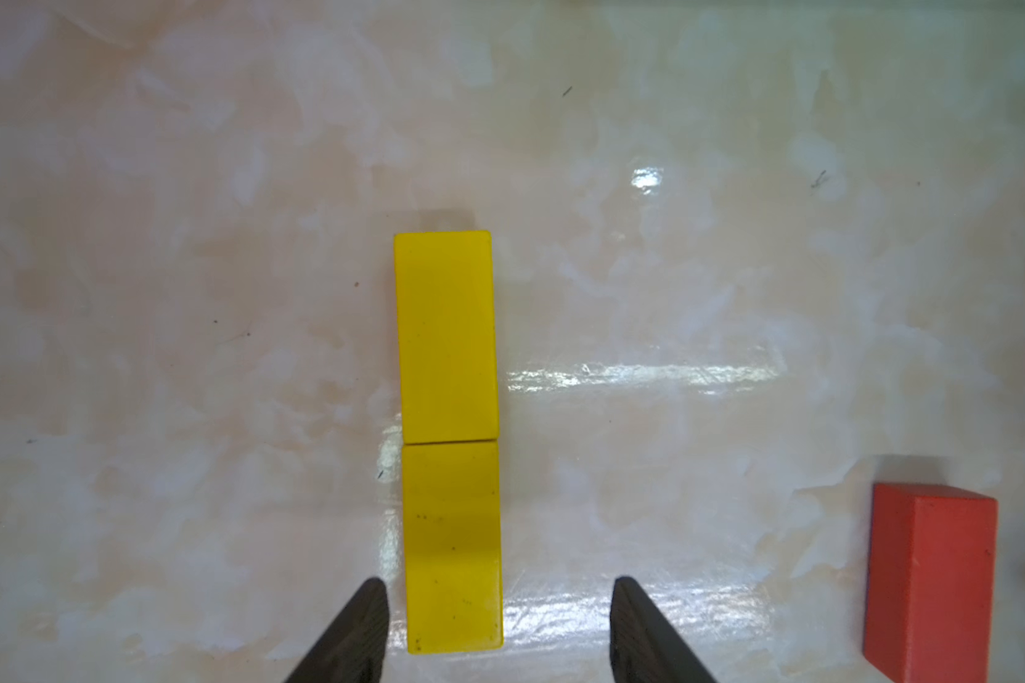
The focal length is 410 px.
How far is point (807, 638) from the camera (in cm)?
14.7
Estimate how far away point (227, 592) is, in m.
0.138
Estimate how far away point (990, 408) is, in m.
0.148
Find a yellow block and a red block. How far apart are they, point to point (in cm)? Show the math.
Yellow block: at (453, 544), depth ≈ 12.7 cm
Red block: at (930, 589), depth ≈ 13.3 cm
Offset across the image ≈ 15.4 cm
Depth offset = 13.3 − 12.7 = 0.6 cm
Total distance = √(offset across the image² + depth offset²) = √(15.4² + 0.6²) = 15.4 cm
